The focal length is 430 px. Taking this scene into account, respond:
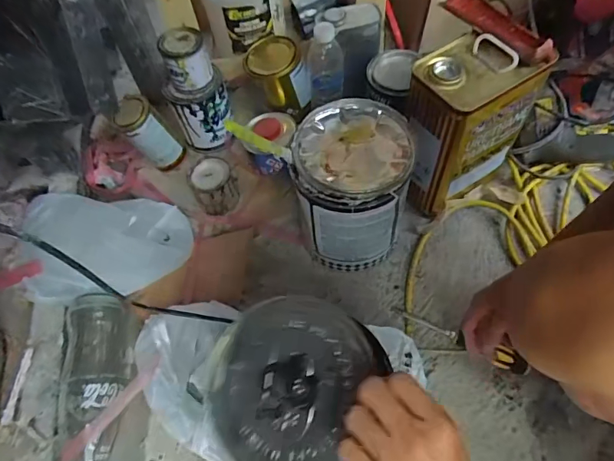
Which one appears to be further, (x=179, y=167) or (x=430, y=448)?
(x=179, y=167)

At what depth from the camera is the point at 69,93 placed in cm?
53.8

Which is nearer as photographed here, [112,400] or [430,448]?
[430,448]

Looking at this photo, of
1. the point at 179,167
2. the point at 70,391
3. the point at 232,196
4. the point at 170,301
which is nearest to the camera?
the point at 70,391

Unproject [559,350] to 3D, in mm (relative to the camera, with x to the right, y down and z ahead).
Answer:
(152, 72, 258)

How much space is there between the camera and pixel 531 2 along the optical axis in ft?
2.561

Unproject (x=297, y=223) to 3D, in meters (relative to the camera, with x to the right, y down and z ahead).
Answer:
(-0.017, -0.013, 0.749)

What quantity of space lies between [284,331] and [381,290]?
0.319 metres

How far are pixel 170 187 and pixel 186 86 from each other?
0.671 ft

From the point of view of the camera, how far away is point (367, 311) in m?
0.665

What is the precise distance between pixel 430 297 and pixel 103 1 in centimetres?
71.2

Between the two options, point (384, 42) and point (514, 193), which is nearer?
point (514, 193)

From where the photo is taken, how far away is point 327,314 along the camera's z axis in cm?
38.1

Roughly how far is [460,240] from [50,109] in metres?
0.614

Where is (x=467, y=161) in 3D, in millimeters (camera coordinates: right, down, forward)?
(228, -98, 613)

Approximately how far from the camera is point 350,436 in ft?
0.989

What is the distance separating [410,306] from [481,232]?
17.9cm

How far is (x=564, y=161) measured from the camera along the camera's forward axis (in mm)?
702

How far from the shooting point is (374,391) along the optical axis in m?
0.308

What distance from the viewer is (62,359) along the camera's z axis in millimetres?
606

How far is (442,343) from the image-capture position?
0.625 meters

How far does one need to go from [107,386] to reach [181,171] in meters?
0.404

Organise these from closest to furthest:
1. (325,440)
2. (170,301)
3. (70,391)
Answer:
(325,440) < (70,391) < (170,301)
